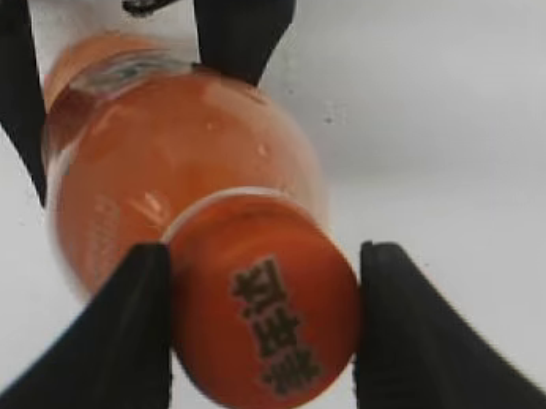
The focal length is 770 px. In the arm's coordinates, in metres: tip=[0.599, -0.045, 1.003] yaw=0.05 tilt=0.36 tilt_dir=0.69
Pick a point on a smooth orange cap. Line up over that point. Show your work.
Smooth orange cap: pixel (270, 327)
Where the gripper would land: (267, 309)
Error right in the picture ~ -0.003 m
Error up in the picture ~ 0.002 m
Picture right, in the arm's axes = (cos(yaw), sin(yaw)) = (cos(0.05), sin(0.05)) = (0.999, 0.050)
Picture up, in the arm's axes = (-sin(yaw), cos(yaw)) = (-0.050, 0.999)
Move = error right * picture right + error up * picture up = -0.003 * (0.999, 0.050) + 0.002 * (-0.050, 0.999) = (-0.003, 0.002) m
Target = tip + move = (0.599, -0.045) + (-0.003, 0.002) = (0.596, -0.043) m
Distance to move = sqrt((-0.003)**2 + 0.002**2) = 0.004 m
Lined up to begin with (within 0.02 m)? 0.004 < 0.02, so yes
